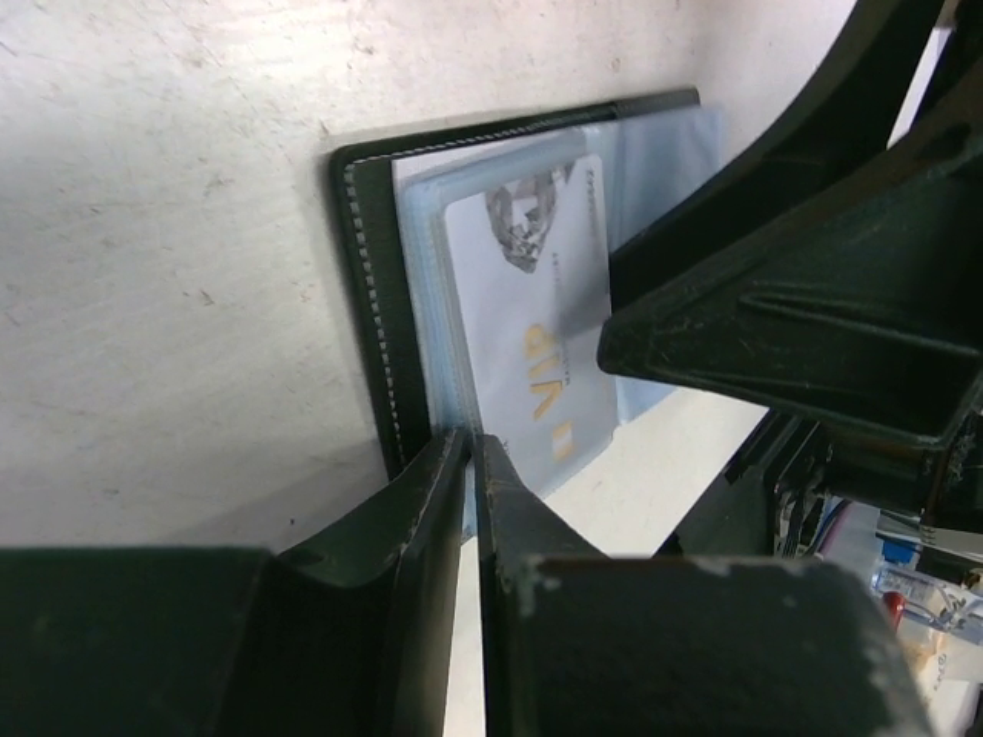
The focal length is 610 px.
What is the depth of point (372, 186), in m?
0.123
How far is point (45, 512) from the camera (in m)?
0.094
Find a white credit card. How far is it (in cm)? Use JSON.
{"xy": [527, 241], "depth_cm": 14.8}
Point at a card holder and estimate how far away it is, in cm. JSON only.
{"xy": [363, 191], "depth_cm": 12.2}
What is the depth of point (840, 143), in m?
0.161
